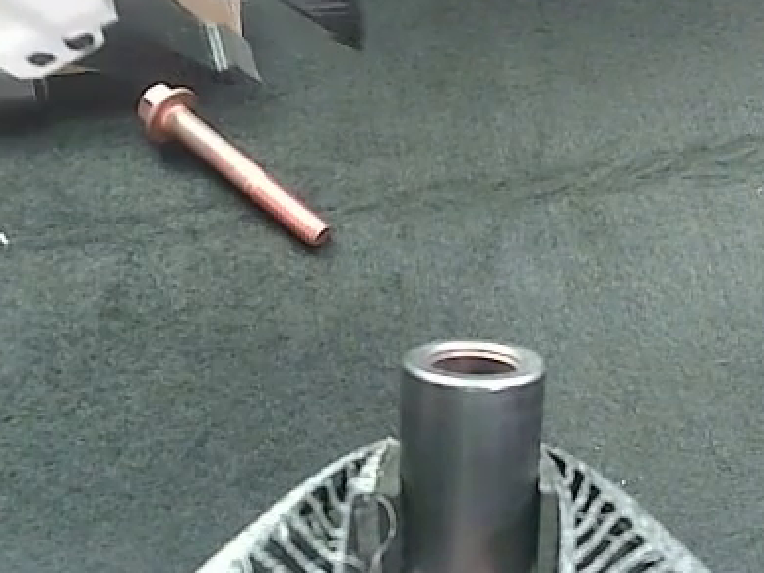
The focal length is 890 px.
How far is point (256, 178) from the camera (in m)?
0.297
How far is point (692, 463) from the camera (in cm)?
26.7
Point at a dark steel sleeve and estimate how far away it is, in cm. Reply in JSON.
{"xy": [477, 485], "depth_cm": 11.3}
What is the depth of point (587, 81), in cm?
34.1
